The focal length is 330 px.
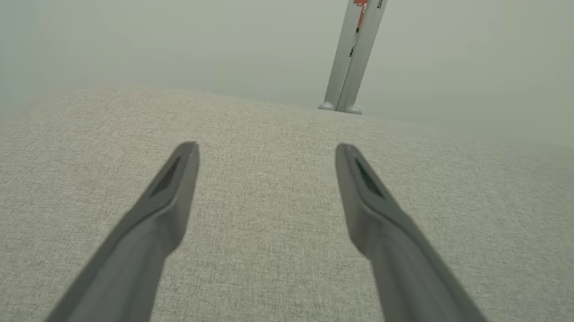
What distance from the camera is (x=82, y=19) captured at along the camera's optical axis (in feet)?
2.163

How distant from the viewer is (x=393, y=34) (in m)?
0.710

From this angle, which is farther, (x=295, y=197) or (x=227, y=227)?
(x=295, y=197)

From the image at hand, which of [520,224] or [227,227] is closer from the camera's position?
[227,227]

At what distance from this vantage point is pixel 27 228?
0.222m

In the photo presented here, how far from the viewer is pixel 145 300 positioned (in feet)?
0.224

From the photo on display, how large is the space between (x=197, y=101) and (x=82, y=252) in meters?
0.253

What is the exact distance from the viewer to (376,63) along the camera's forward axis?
2.442 ft

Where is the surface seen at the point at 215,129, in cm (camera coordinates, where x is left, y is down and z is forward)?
(7.8, -3.6, 36.1)

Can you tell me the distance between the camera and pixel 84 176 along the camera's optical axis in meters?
0.271

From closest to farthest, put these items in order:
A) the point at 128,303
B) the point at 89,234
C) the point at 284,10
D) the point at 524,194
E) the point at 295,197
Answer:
the point at 128,303 < the point at 89,234 < the point at 295,197 < the point at 524,194 < the point at 284,10

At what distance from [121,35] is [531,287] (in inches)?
30.84

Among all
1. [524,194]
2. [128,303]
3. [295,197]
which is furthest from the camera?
[524,194]

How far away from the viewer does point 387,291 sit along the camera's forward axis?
0.239ft

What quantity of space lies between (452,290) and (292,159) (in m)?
0.272

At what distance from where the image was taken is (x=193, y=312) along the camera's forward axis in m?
0.197

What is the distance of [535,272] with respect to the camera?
26.6cm

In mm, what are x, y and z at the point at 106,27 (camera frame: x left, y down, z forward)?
(394, -295, 672)

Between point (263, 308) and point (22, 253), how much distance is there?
164 mm

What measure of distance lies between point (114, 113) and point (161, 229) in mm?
338

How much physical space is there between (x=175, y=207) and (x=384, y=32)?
728mm

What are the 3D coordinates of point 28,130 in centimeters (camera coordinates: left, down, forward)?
(27.0, -3.1, 31.9)

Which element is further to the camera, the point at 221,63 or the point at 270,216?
the point at 221,63
